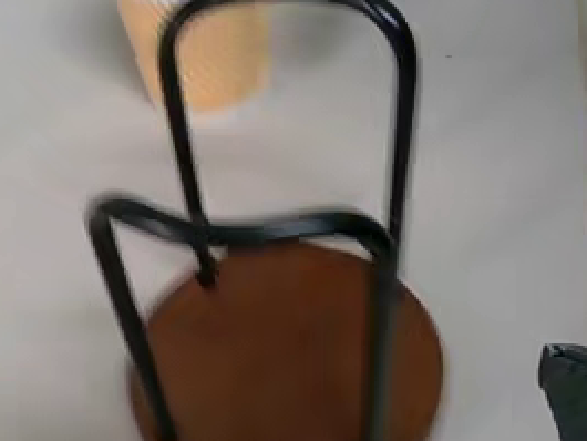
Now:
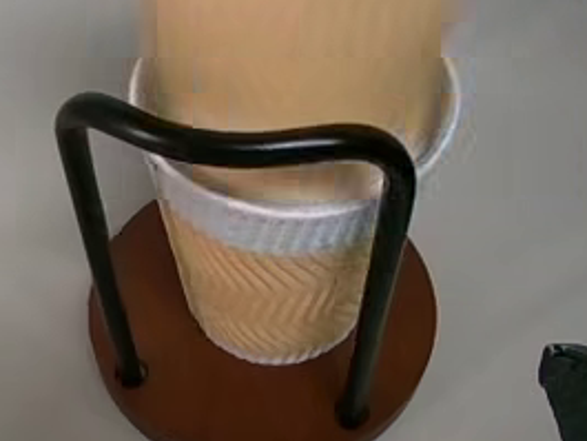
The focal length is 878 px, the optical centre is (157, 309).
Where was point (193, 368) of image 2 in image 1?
[223, 430]
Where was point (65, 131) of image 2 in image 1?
[92, 223]
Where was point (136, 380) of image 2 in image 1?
out of view
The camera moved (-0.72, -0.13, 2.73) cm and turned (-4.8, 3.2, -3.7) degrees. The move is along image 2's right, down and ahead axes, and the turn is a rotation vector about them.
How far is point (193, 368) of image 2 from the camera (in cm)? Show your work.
In image 1: (223, 430)
Lens distortion: small
Corrected for the turn = (223, 430) rotated by (4.8, -3.2, 3.7) degrees = (168, 358)
Shift in x = 168 - 193 = -25 px
Pixels from centre = 168 - 157 = 11 px
Depth = (focal length × move right - pixels from centre × move ahead) / shift = (878 × (-0.72) - 11 × 2.73) / (-25) = (-632.16 - 30.03) / (-25) = -662.19 / (-25) = 26.5 cm
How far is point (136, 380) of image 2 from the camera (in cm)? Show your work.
In image 1: out of view, so can't triangulate
Depth by eye ≈ 25.2 cm
